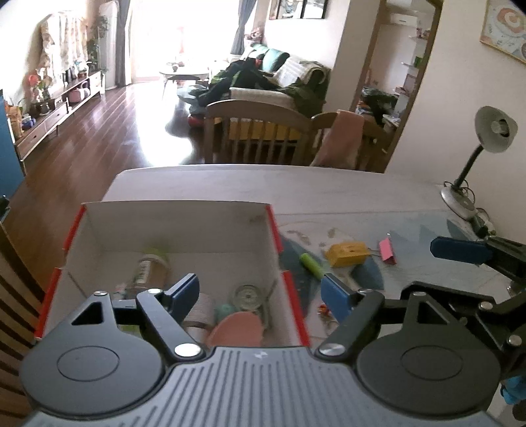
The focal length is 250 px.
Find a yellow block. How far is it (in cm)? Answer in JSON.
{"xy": [345, 254], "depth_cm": 39.9}
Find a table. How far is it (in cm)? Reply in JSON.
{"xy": [362, 191], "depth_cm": 61.5}
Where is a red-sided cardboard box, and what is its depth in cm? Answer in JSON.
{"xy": [241, 233], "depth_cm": 37.3}
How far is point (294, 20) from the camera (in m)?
2.306
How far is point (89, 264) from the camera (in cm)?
29.6
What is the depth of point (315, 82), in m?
1.830
